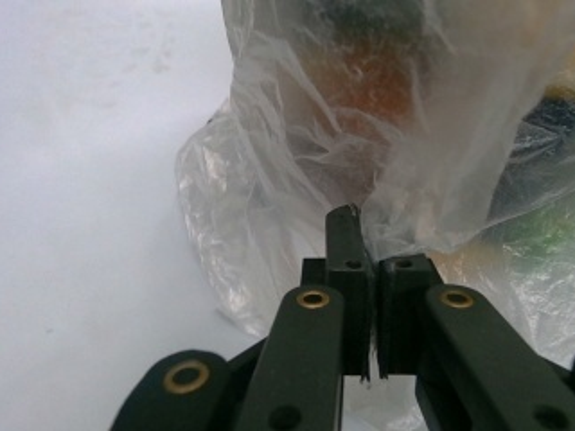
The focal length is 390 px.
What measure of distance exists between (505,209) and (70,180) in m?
0.218

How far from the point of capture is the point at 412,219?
99mm

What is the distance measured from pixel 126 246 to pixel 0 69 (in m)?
0.191

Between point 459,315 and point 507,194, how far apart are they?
2.55 inches

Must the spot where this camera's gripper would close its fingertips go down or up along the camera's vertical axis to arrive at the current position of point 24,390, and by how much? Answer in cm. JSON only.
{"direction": "down", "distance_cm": 5.8}

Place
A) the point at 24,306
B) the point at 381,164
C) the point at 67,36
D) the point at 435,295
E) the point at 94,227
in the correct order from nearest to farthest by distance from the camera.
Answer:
the point at 435,295 < the point at 381,164 < the point at 24,306 < the point at 94,227 < the point at 67,36

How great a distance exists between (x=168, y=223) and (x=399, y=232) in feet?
0.477

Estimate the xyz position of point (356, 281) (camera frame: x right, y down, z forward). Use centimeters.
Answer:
(1.4, 1.3, 7.8)

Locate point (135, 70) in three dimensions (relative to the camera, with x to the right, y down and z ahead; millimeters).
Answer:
(-112, -108, 300)

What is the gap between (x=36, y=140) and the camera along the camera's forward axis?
0.245 metres

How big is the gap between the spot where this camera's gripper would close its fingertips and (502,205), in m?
0.048

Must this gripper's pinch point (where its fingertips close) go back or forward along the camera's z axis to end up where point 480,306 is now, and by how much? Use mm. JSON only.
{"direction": "back", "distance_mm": 45}

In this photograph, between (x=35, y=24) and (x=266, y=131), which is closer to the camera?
(x=266, y=131)

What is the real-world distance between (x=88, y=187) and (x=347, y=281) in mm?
190

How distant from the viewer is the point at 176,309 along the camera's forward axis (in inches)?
7.06

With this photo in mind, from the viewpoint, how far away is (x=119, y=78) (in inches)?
11.52

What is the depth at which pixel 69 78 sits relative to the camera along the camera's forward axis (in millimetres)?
288

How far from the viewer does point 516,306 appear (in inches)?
7.10

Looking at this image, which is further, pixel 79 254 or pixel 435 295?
pixel 79 254

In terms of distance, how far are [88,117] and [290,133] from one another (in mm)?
191

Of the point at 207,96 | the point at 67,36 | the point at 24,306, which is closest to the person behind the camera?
the point at 24,306

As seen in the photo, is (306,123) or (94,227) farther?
(94,227)

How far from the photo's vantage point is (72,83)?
284 mm

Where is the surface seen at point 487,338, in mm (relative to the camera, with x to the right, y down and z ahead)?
(32, 19, 59)

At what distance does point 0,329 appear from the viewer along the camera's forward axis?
17.0 cm

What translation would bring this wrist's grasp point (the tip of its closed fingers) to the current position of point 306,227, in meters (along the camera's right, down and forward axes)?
(-0.012, -0.003, 0.039)

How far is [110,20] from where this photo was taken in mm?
347
